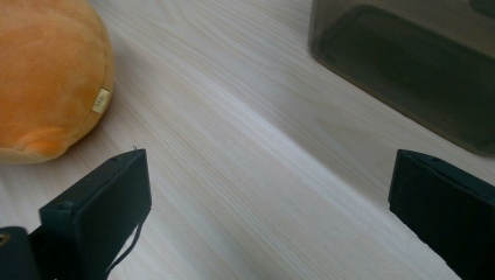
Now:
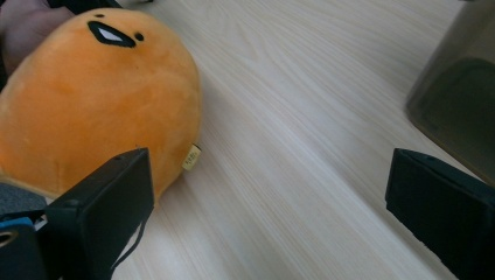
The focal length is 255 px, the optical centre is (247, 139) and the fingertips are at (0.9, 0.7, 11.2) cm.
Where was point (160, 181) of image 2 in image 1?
[66, 120]
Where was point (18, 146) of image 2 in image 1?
out of view
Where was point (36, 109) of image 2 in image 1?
out of view
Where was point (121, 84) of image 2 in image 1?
[3, 18]
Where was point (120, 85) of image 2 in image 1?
[3, 19]
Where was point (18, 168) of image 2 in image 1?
out of view
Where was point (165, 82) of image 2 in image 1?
[58, 23]
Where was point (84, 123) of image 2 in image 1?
out of view
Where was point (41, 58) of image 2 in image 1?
out of view
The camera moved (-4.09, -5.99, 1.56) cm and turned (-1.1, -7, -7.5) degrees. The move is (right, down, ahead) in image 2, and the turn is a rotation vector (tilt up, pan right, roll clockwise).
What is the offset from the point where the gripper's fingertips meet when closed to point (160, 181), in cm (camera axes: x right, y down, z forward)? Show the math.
In image 1: (66, 120)
Lens distortion: small
With the camera's turn undone = (66, 120) rotated by (1.1, 7, 7.5) degrees = (113, 97)
Shift in y = 97 - 181 = -84 px
Pixels from centre = 97 - 139 = -42 px
Depth = (focal length × move down - pixels from centre × move ahead) / shift = (255 × (-5.99) - (-42) × 1.56) / (-84) = (-1527.45 - (-65.52)) / (-84) = -1461.93 / (-84) = 17.4 cm
Right of the camera = (x - centre x) × depth / focal length = (160 - 247) × 17.4 / 255 = -5.9 cm
Down from the camera = (y - centre y) × depth / focal length = (181 - 139) × 17.4 / 255 = 2.9 cm
Offset = (right, down, depth) - fingertips = (-5.9, 2.9, 17.4) - (0.9, 0.7, 11.2) = (-6.8, 2.2, 6.2) cm
Between the fingers? no
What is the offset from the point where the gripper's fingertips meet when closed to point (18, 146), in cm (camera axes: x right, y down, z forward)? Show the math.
In image 1: out of view, so can't triangulate
Depth ≈ 12.9 cm
Right of the camera = (x - centre x) × depth / focal length = (18 - 247) × 12.9 / 255 = -11.6 cm
Down from the camera = (y - centre y) × depth / focal length = (146 - 139) × 12.9 / 255 = 0.4 cm
Offset = (right, down, depth) - fingertips = (-11.6, 0.4, 12.9) - (0.9, 0.7, 11.2) = (-12.5, -0.3, 1.7) cm
Between the fingers? no
